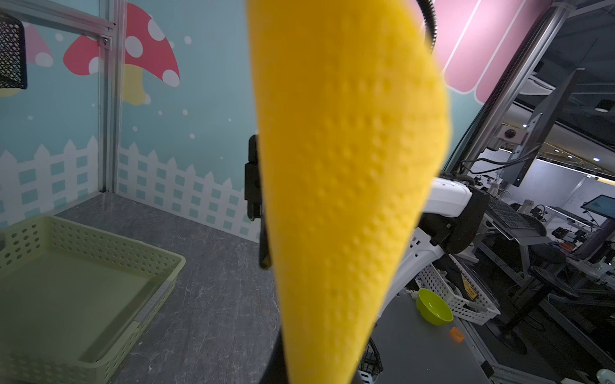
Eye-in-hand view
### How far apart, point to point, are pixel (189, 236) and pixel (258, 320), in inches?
12.5 inches

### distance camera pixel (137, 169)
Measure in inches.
27.1 inches

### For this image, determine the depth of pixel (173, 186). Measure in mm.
708 millimetres

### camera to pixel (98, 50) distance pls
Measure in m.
0.545 metres

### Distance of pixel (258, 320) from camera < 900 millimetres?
yes

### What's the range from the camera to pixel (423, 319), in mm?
682 millimetres

